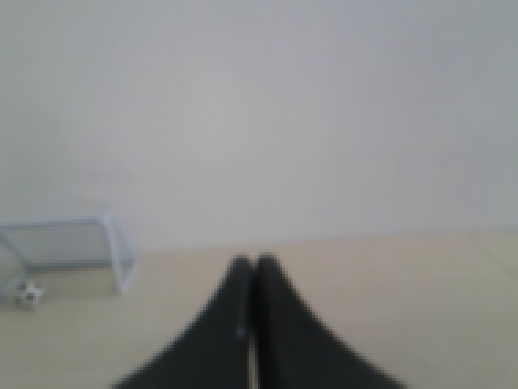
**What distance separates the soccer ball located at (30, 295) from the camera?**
about 60.4cm

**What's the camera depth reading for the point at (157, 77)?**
about 60.8cm

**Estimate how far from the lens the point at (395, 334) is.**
about 48.5cm

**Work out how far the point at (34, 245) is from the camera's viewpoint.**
about 67.8cm

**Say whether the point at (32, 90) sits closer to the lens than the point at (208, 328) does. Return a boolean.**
false

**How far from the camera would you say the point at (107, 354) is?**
about 49.2cm

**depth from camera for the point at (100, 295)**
about 61.4cm

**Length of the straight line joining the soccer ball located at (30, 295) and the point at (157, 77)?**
about 37.8cm

